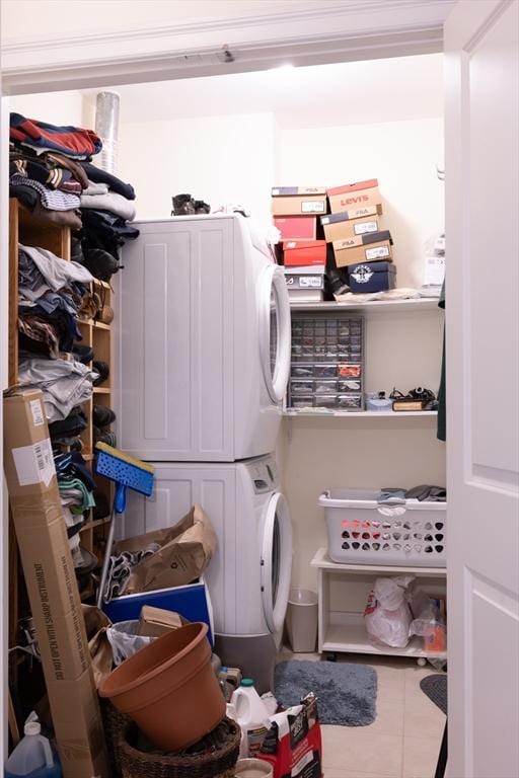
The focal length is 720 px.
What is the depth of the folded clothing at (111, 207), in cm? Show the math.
Opposite edges: (80, 196), (135, 210)
True span ≈ 21.8 cm
Apparent span = √((135 − 80)² + (210 − 196)²) = 57 px
Depth = focal length × true span / apparent span = 720 × 21.8 / 57 = 275.4 cm
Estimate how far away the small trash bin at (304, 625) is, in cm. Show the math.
Opposite edges: (301, 588), (301, 653)
True span ≈ 33.3 cm
Apparent span = 653 − 588 = 65 px
Depth = focal length × true span / apparent span = 720 × 33.3 / 65 = 368.9 cm
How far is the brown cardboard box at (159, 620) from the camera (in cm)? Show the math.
Opposite edges: (140, 613), (185, 624)
True span ≈ 15.5 cm
Apparent span = √((185 − 140)² + (624 − 613)²) = 46 px
Depth = focal length × true span / apparent span = 720 × 15.5 / 46 = 242.6 cm
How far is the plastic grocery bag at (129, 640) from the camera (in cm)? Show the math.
Opposite edges: (113, 664), (153, 636)
True span ≈ 15.4 cm
Apparent span = √((153 − 113)² + (664 − 636)²) = 49 px
Depth = focal length × true span / apparent span = 720 × 15.4 / 49 = 226.3 cm
